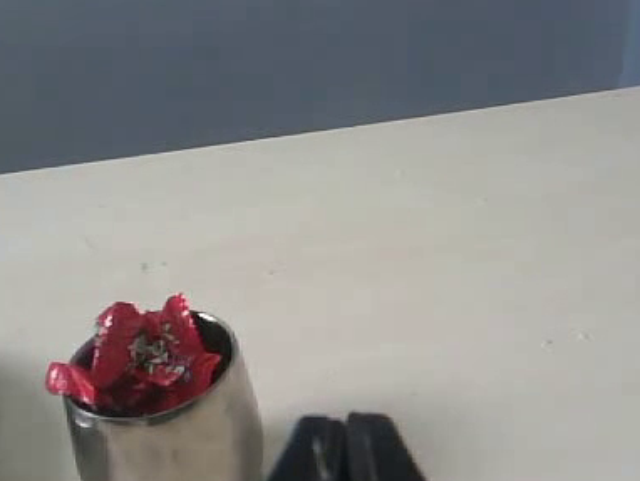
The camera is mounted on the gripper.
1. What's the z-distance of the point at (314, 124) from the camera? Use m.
Estimated at 0.889 m.
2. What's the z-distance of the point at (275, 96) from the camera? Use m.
Estimated at 0.870 m.
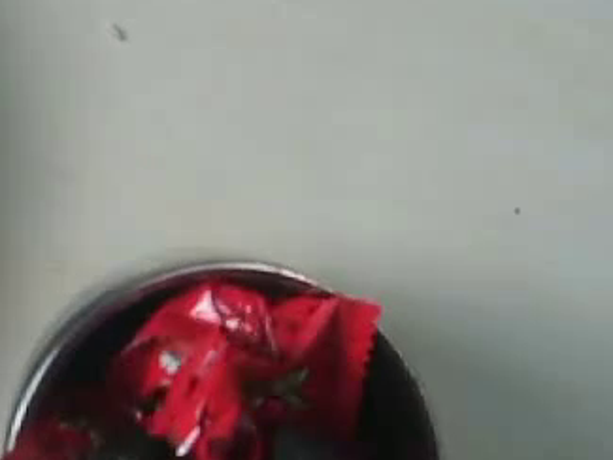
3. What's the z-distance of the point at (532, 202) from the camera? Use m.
Estimated at 0.233 m.
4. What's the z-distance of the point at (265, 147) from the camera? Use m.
Estimated at 0.222 m.
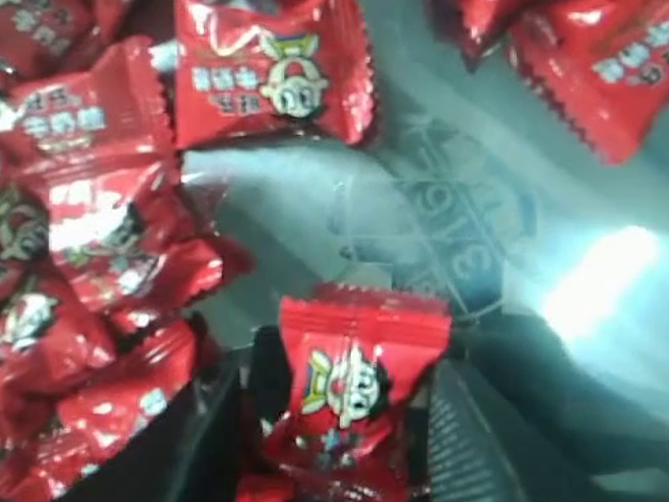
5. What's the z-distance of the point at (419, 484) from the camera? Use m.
Estimated at 0.124 m.
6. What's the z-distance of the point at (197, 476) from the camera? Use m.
Estimated at 0.088 m.
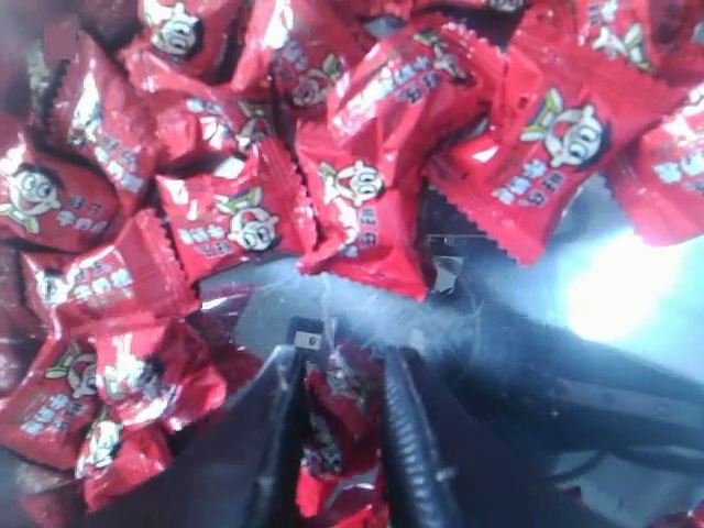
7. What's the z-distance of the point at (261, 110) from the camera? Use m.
Estimated at 0.126 m.
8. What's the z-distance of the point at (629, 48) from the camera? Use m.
Estimated at 0.099 m.
